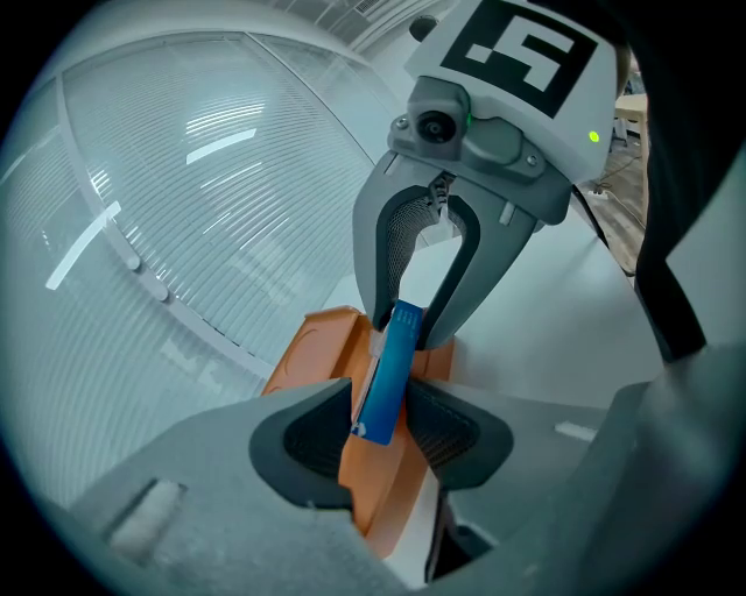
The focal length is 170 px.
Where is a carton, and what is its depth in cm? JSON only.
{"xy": [384, 378], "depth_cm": 7.4}
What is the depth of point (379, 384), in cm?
7.2
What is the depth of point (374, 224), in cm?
12.5
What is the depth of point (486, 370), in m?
0.152
